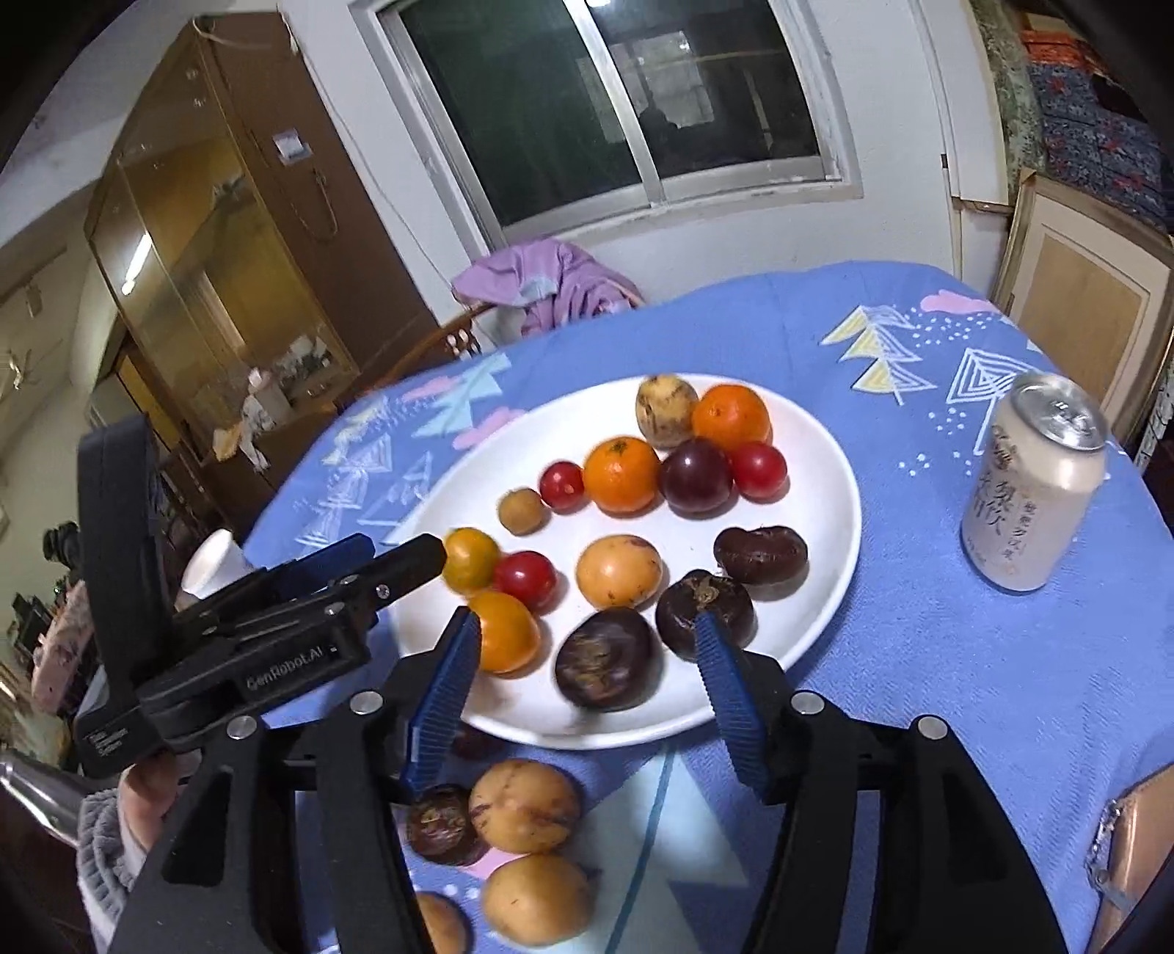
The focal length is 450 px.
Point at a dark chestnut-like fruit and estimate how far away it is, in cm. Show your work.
Pixel: (698, 591)
Edges: (656, 627), (750, 598)
Size in the image = √((750 - 656)² + (627 - 598)²) = 98 px
True size ≈ 4.1 cm
Depth = focal length · true size / size in the image = 450 · 4.1 / 98 = 18.8 cm
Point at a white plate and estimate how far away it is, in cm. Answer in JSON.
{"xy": [527, 710], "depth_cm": 18.2}
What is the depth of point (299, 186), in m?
0.801
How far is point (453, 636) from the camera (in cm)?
10.3
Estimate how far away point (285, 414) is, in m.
1.137
